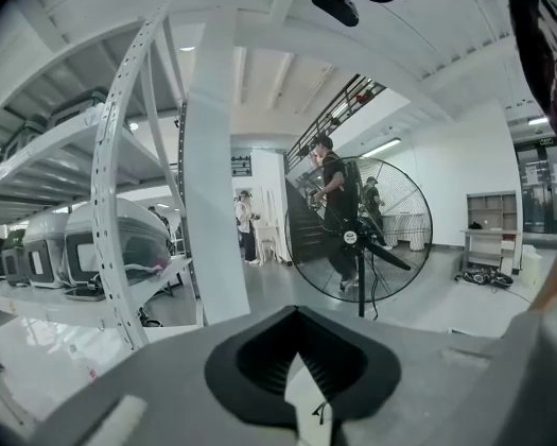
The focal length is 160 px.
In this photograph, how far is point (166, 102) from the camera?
65.4 centimetres

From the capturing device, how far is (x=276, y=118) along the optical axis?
5331 millimetres

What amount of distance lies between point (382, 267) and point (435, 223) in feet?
9.497

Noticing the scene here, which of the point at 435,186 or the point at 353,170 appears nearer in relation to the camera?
the point at 353,170

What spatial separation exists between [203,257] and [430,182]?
12.271ft

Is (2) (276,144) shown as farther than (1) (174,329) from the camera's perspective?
Yes

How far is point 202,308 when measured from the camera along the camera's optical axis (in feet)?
2.270

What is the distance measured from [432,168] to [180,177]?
12.409 feet

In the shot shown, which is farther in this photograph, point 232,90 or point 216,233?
point 232,90

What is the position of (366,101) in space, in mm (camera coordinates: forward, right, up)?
(2498, 1714, 2477)

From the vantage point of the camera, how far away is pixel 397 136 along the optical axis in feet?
8.861

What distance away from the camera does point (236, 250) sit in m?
0.715

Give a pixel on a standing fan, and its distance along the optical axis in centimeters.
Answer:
(360, 234), 73.0 centimeters

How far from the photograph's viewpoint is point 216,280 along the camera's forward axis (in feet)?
2.242

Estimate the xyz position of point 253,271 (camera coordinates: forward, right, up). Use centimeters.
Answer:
(290.5, -48.1, -89.7)

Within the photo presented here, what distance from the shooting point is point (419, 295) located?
4.346 ft

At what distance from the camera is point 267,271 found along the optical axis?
110.30 inches

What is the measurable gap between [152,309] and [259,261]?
1944 millimetres
